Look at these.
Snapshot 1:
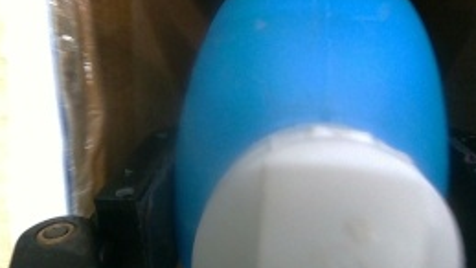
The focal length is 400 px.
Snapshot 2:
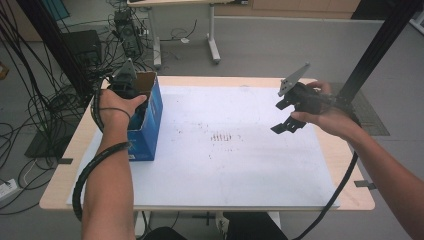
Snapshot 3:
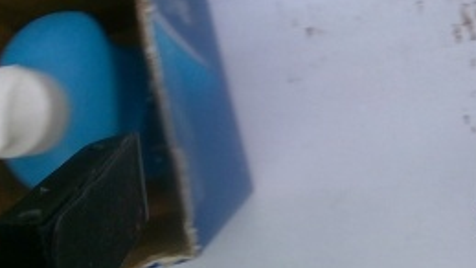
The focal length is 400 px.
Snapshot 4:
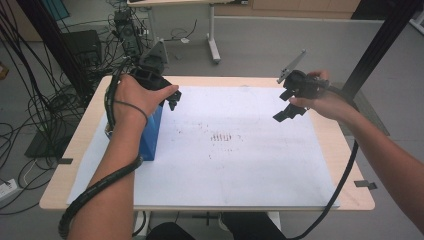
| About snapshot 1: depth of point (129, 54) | 4.0 inches. |
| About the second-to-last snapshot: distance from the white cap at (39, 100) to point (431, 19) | 11.2 inches. |
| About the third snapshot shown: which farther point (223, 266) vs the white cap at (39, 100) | Point (223, 266). |
